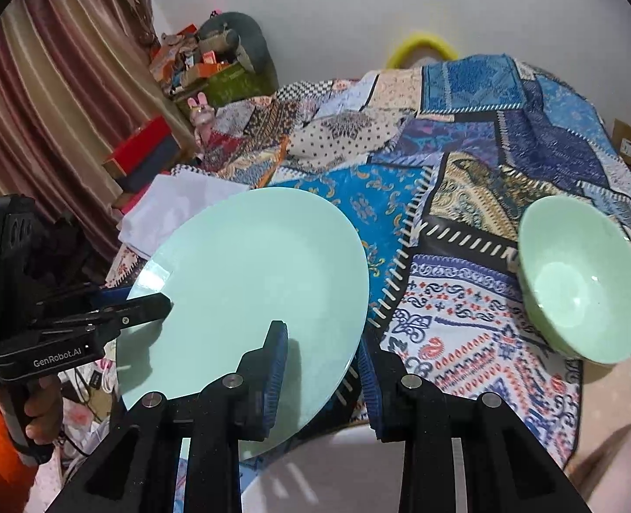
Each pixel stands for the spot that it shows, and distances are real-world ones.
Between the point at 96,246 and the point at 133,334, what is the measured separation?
159.7 cm

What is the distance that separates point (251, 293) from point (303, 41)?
1.624 meters

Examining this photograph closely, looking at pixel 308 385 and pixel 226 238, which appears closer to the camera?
pixel 308 385

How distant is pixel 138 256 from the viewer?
64.7 centimetres

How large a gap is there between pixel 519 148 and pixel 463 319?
349 mm

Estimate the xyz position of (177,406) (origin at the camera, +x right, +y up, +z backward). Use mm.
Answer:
(-44, -47, -68)

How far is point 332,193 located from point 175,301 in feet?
0.664

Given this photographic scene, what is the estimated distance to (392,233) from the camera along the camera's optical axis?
9.53 inches

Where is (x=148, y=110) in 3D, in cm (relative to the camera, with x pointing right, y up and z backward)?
(-102.0, 90.1, -124.7)

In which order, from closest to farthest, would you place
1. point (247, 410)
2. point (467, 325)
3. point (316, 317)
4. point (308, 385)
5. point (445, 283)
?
1. point (247, 410)
2. point (308, 385)
3. point (316, 317)
4. point (467, 325)
5. point (445, 283)

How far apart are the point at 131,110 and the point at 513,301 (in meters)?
1.858

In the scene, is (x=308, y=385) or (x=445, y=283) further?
(x=445, y=283)

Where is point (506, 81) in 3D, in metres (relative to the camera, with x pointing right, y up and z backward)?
(0.421, 0.394, -0.389)

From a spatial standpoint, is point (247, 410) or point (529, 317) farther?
point (529, 317)

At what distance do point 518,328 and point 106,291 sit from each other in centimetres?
31.9

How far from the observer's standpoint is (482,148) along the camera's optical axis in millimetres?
329

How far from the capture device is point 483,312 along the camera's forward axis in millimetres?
171

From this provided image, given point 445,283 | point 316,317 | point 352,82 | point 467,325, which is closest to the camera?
point 316,317

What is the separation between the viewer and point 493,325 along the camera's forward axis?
0.520 ft

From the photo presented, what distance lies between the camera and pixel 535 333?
146 millimetres

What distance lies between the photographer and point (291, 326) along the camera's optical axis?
0.138 meters

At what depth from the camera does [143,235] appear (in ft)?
2.106

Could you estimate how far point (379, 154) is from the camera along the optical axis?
37.6cm
